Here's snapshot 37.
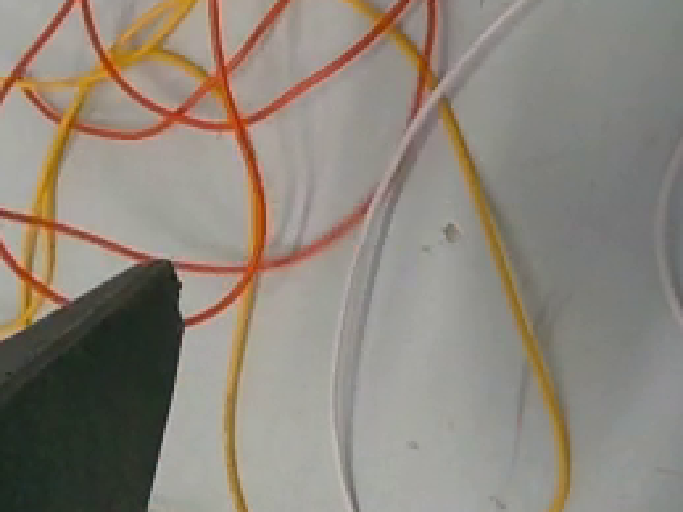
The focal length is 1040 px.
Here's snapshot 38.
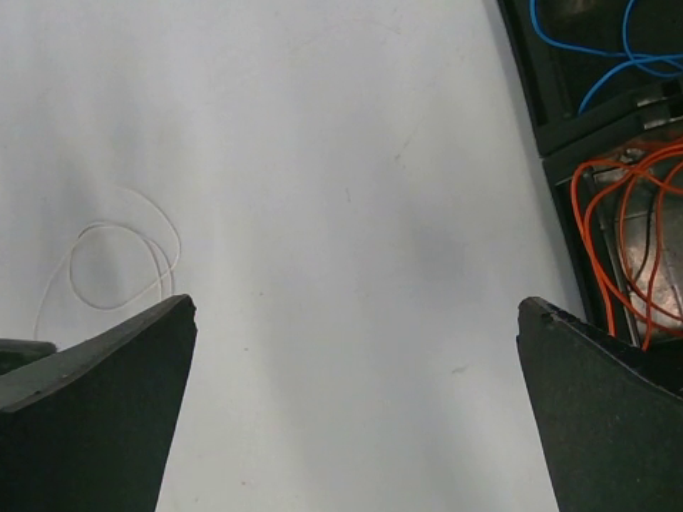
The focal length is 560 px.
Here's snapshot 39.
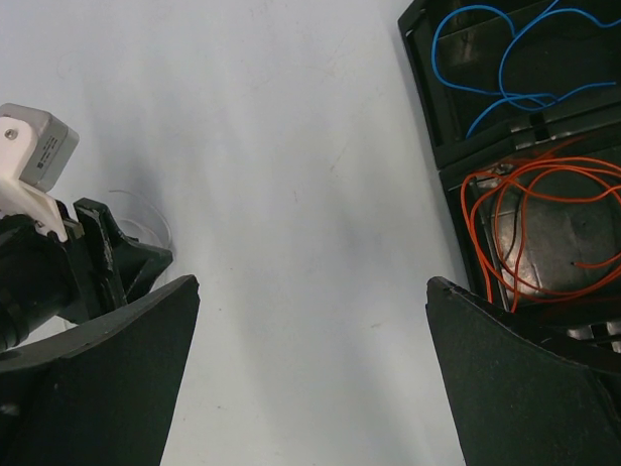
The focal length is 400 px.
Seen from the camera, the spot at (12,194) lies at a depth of 9 inches.
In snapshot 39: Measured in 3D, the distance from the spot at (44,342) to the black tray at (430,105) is 11 inches.
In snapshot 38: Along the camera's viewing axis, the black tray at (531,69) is 11 inches out.
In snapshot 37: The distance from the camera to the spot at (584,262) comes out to 8 inches.
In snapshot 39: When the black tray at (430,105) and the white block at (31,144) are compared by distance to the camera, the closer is the white block.
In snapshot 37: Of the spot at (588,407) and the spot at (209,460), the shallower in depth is the spot at (588,407).
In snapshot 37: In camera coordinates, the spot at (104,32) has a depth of 10 inches.
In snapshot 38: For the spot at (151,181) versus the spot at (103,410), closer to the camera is the spot at (103,410).
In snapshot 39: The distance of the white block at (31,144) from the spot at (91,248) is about 3 inches.
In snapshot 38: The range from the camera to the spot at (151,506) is 5 inches.
